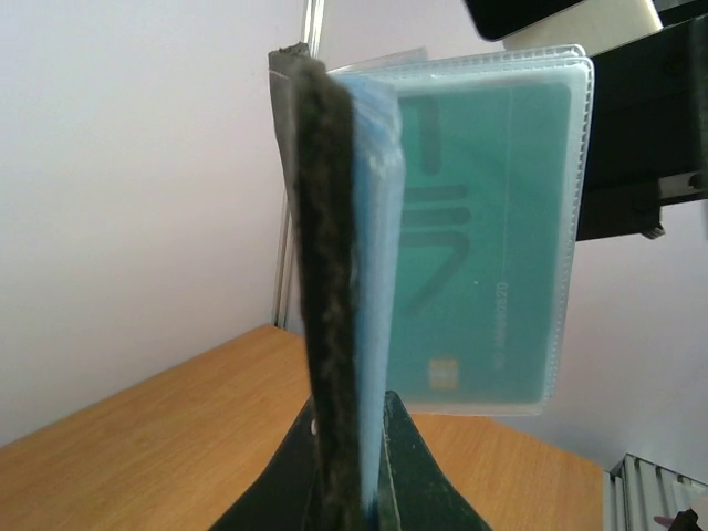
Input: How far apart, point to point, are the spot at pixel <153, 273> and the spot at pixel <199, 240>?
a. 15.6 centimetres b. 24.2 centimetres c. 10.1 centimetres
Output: c
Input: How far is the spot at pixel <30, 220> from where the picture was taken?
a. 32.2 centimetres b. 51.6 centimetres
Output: b
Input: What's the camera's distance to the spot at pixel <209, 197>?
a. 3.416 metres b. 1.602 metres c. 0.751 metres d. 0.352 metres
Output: c
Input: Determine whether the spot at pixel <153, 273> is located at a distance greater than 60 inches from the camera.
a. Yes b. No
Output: b
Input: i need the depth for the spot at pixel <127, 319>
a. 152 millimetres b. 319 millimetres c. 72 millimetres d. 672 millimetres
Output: d
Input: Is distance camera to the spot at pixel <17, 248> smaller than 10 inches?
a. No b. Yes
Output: a
